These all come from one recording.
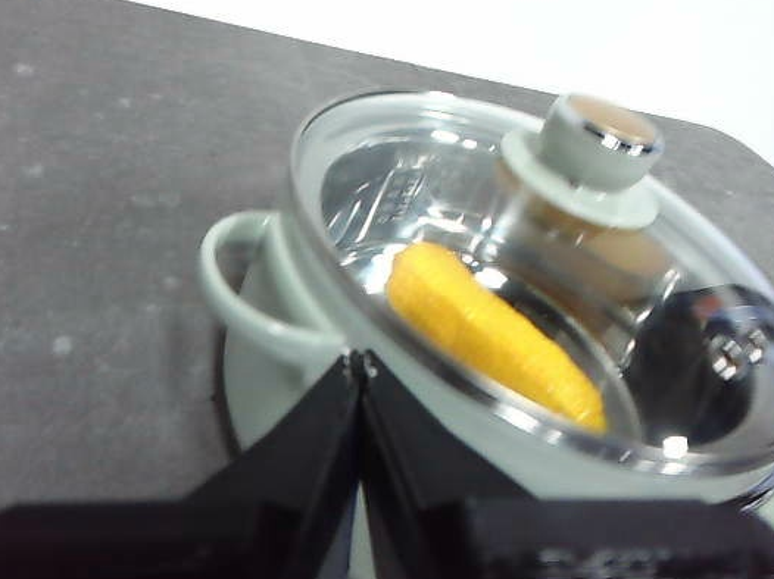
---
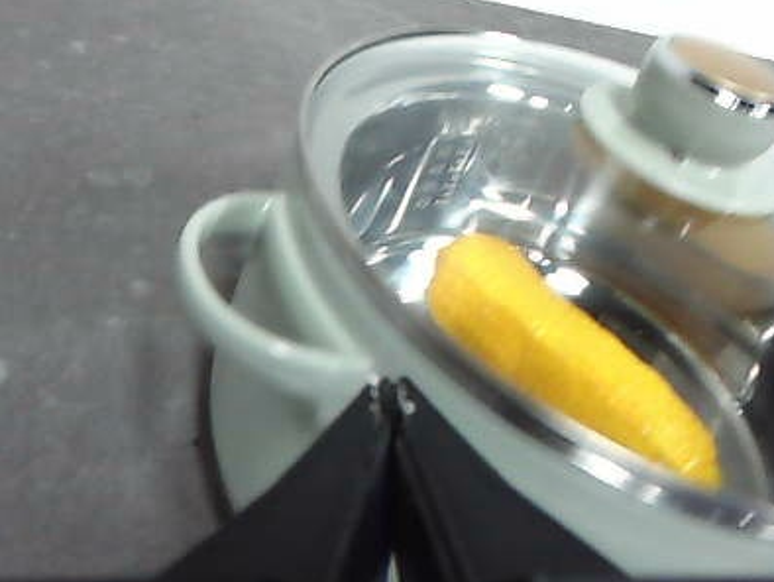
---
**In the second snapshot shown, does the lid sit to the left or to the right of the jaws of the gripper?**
Right

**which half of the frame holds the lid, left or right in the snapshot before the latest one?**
Right

